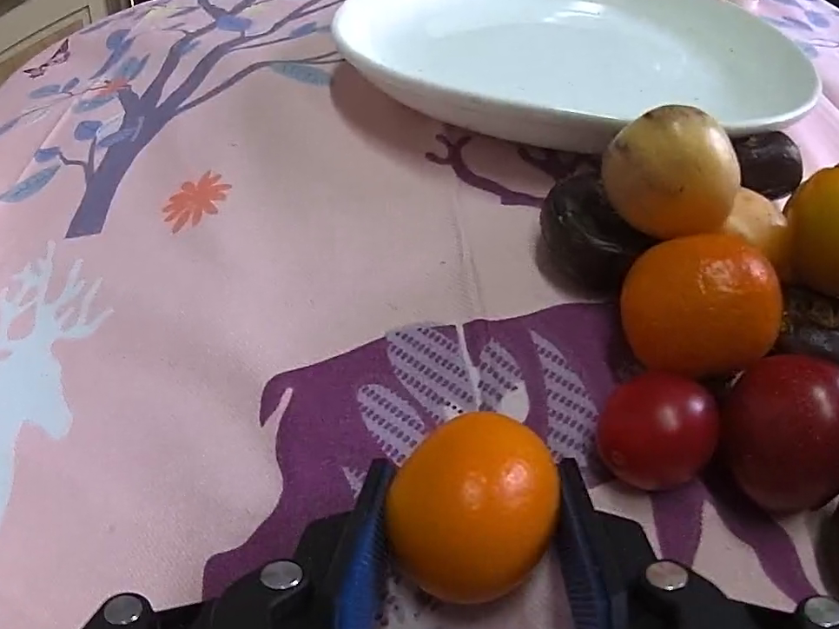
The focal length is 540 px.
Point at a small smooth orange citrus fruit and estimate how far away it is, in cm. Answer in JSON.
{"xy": [473, 506], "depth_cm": 9.4}
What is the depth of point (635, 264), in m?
0.136
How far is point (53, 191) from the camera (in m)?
0.211
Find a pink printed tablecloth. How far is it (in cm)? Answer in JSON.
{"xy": [133, 311], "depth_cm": 16.2}
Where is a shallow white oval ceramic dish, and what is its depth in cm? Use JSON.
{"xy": [445, 7], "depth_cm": 28.5}
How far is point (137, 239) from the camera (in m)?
0.184
